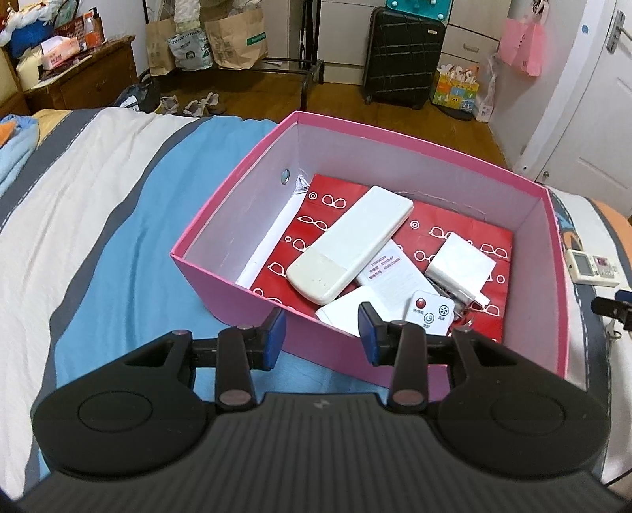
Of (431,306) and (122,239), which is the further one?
(122,239)

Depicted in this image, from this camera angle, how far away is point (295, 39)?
1350 millimetres

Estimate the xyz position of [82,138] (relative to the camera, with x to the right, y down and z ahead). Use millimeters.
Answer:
(-479, -219, 427)

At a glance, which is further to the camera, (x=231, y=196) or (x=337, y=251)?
(x=337, y=251)

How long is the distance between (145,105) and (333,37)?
3.358 feet

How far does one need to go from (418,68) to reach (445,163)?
1.29 m

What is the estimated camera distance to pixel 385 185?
31.6 cm

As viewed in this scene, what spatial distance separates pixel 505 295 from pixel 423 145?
0.17m

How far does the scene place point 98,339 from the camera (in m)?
0.23

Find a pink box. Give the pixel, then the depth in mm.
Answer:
(237,221), 256 mm

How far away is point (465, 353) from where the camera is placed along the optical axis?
0.246 ft

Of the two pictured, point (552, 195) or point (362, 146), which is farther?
point (552, 195)

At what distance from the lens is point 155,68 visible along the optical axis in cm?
118.2

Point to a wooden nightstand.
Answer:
(79, 83)

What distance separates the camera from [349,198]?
315 mm

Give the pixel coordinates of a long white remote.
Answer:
(352, 244)

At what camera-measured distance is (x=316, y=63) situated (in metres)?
1.36

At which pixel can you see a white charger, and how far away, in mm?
(460, 264), 254 mm

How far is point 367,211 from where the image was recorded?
11.38 inches

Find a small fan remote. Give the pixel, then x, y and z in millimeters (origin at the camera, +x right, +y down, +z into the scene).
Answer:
(431, 312), at (94, 56, 232)

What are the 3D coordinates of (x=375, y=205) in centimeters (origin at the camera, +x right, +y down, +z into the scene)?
(5.7, -4.1, 29.3)

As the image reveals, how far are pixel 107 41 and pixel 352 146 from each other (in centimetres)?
110.6
